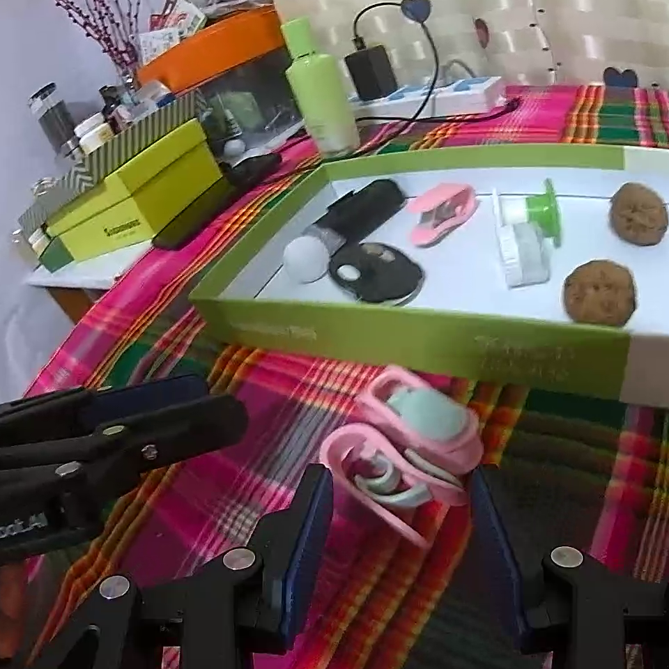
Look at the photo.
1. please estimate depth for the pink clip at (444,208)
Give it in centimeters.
22.6cm.
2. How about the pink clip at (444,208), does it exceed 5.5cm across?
No.
